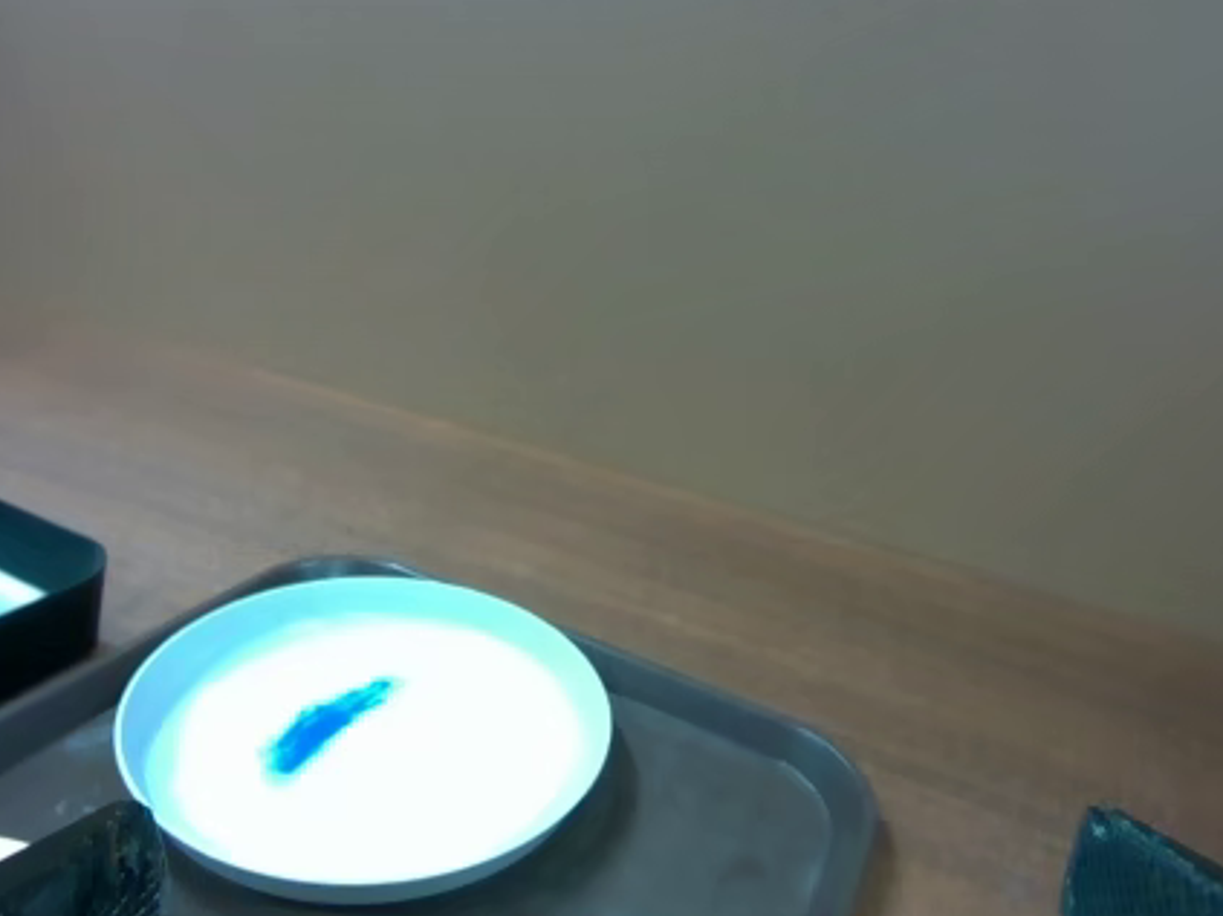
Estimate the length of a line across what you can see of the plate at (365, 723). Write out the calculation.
Actual span ≈ 18.1 cm
Edge pixels: (117, 741), (608, 741)
Apparent span = 608 - 117 = 491 px
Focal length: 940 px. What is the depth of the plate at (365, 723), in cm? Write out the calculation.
Depth = focal length * actual span / apparent span = 940 * 18.1 / 491 = 34.7 cm
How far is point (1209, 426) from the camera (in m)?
0.512
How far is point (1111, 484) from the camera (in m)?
0.543
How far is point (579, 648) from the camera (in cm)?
44.6
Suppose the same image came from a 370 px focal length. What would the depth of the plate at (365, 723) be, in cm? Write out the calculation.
Depth = focal length * actual span / apparent span = 370 * 18.1 / 491 = 13.6 cm
